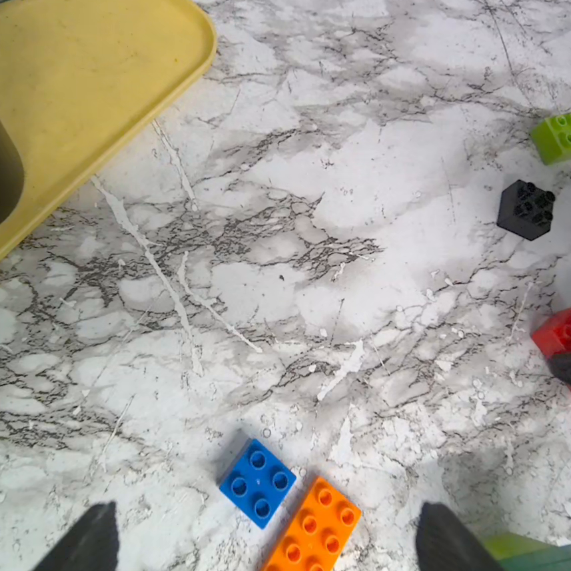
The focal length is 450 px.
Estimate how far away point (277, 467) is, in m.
0.244
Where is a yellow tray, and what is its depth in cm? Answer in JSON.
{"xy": [84, 54], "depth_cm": 30.9}
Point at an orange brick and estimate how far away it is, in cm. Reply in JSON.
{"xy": [302, 562], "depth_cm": 24.1}
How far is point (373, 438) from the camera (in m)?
0.277
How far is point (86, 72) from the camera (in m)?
0.305
